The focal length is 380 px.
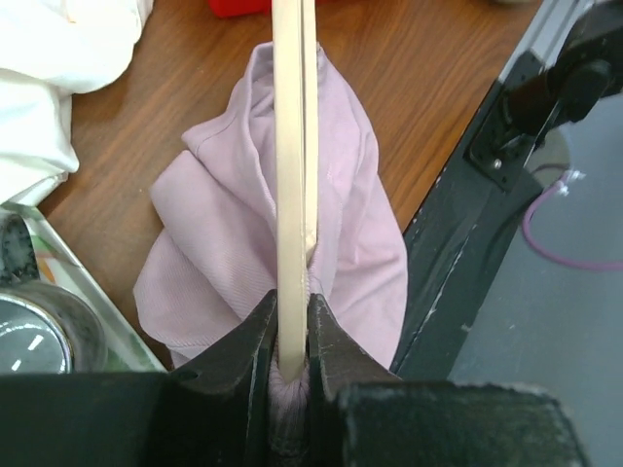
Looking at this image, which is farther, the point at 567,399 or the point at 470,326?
the point at 567,399

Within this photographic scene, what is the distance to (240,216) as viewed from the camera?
242mm

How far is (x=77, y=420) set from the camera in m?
0.032

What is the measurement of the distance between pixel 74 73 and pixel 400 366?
0.332 m

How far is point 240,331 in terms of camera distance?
0.327 feet

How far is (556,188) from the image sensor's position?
1.499ft

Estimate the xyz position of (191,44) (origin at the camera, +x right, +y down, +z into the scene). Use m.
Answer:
(-0.107, -0.163, 0.318)

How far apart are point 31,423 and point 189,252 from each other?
20.9 centimetres

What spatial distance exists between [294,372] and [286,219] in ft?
0.134

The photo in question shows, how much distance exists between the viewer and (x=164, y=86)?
0.996 feet

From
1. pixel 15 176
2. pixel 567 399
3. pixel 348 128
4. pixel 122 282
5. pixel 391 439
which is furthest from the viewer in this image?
pixel 567 399

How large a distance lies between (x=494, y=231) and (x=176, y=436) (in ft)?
1.387

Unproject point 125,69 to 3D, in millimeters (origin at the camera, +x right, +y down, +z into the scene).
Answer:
(-137, -119, 267)

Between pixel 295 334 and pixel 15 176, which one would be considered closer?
pixel 295 334

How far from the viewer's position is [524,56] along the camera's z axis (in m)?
0.473

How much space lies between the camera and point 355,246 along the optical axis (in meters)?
0.325

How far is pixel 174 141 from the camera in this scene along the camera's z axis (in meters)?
0.300
